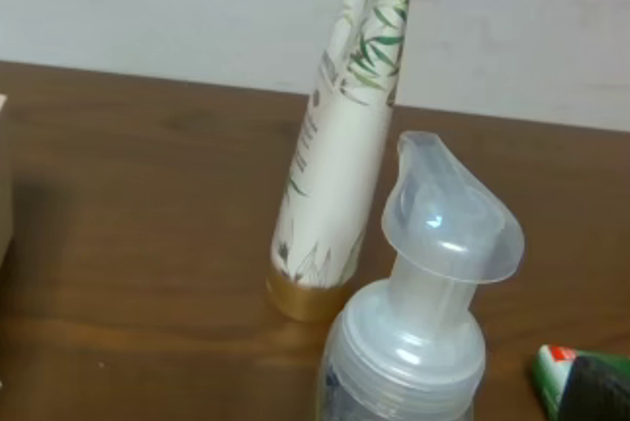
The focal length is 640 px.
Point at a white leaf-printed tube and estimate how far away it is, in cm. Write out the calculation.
Location: (317, 239)
Edges: (308, 107), (388, 126)
Size in pixels = sqrt((388 - 308)^2 + (126 - 107)^2) = 82 px
Real size: about 4.0 cm
Depth = focal length * real size / size in pixels = 640 * 4.0 / 82 = 31.2 cm
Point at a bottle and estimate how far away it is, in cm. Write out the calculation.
Location: (404, 351)
Edges: (334, 322), (484, 361)
Size in pixels = sqrt((484 - 334)^2 + (361 - 322)^2) = 155 px
Real size: about 4.2 cm
Depth = focal length * real size / size in pixels = 640 * 4.2 / 155 = 17.3 cm
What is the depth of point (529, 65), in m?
0.623
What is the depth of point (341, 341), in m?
0.180
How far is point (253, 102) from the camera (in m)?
0.596
